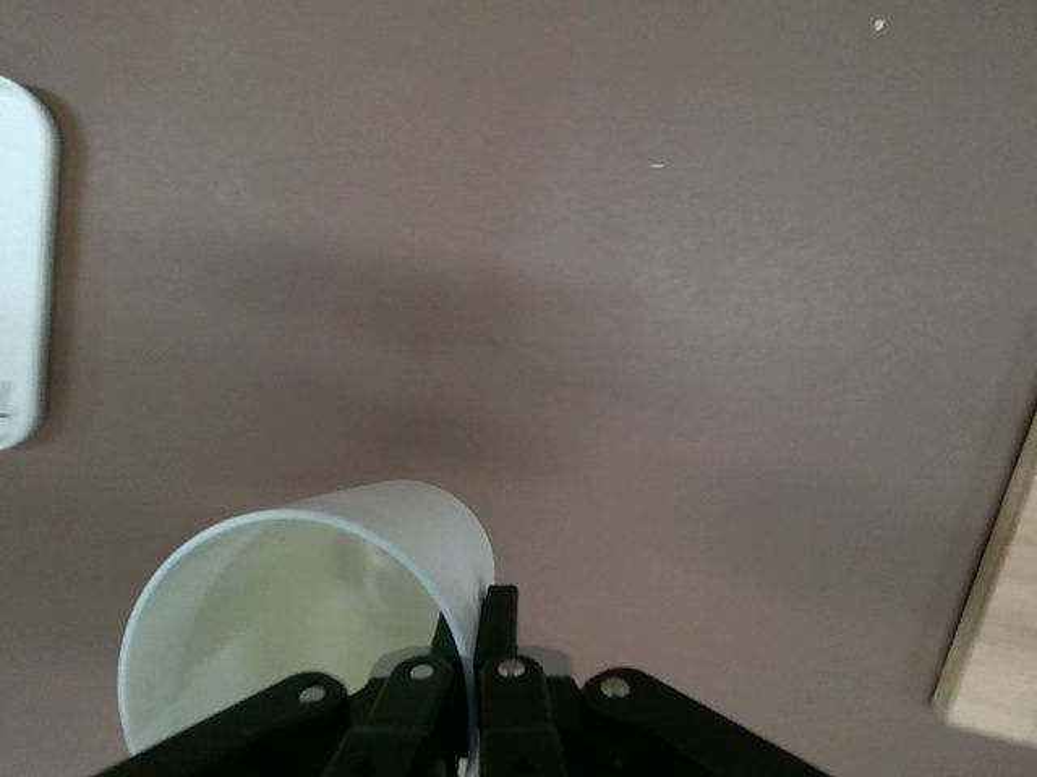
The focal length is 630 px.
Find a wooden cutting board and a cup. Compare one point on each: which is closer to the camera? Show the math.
Wooden cutting board: pixel (989, 683), depth ≈ 35.0 cm
Cup: pixel (332, 581), depth ≈ 20.8 cm
Compare the depths: 20.8 < 35.0
Closer to the camera: cup
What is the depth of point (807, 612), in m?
0.365
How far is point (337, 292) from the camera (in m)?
0.360
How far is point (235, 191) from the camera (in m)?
0.356
